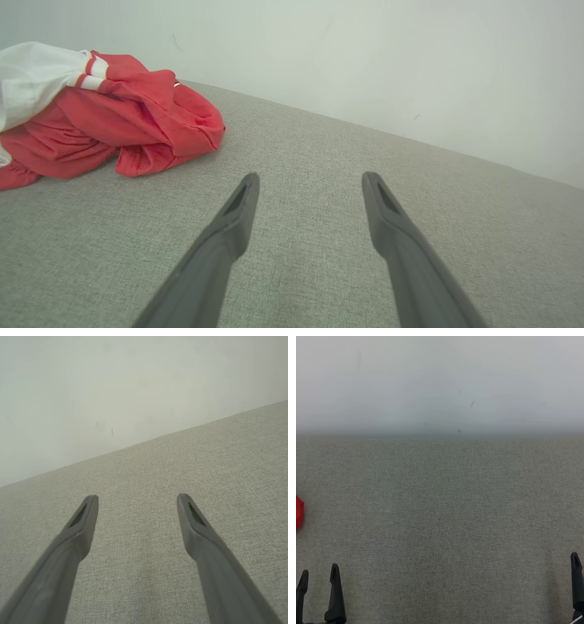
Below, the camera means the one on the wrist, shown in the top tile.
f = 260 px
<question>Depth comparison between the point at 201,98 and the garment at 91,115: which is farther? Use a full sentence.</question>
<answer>Of the point at 201,98 and the garment at 91,115, the one farther from the camera is the point at 201,98.</answer>
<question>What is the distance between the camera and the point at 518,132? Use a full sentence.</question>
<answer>The range from the camera to the point at 518,132 is 23.3 in.</answer>
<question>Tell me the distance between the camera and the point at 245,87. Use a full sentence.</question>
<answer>The photo places the point at 245,87 at a depth of 24.7 in.</answer>
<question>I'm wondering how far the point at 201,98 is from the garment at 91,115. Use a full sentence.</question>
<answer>A straight line from the garment at 91,115 to the point at 201,98 would be 4.2 in long.</answer>
